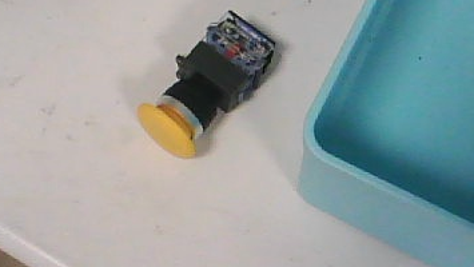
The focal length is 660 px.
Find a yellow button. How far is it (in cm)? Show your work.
Location: (163, 124)
Edges: (144, 105), (194, 155)
Size in pixels = sqrt((194 - 144)**2 + (155 - 105)**2) = 71 px
Real size ~ 3.6 cm
Depth = focal length * real size / size in pixels = 660 * 3.6 / 71 = 33.5 cm
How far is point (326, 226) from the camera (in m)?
0.355
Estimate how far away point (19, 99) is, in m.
0.369
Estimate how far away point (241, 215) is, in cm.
35.5
